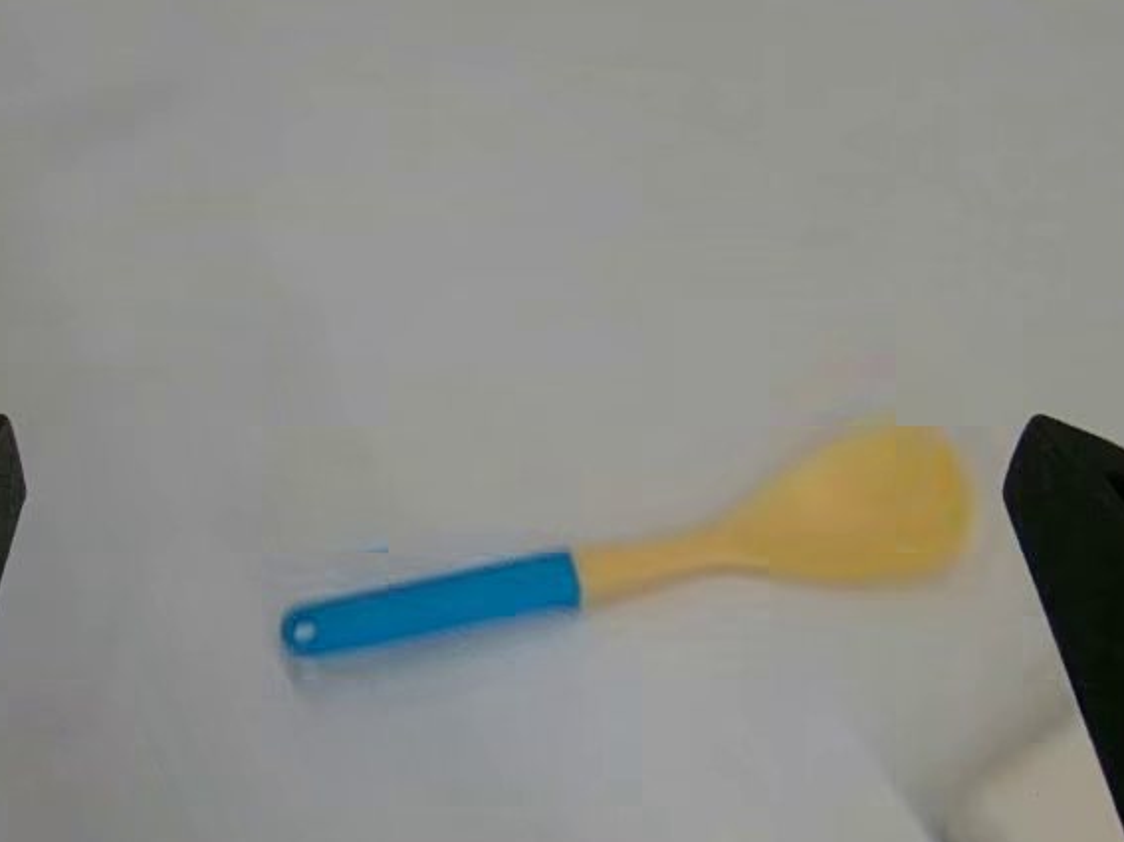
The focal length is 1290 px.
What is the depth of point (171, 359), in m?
0.412
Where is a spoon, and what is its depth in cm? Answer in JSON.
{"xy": [859, 518], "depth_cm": 36.7}
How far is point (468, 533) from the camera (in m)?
0.376
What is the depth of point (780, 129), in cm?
42.8
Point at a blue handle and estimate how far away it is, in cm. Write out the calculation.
Pixel: (524, 587)
Opposite edges: (282, 632), (577, 577)
Span in the image = sqrt((577 - 282)^2 + (632 - 577)^2) = 300 px
Real span: about 8.3 cm
Distance from the camera = focal length * real span / span in the image = 1290 * 8.3 / 300 = 35.7 cm
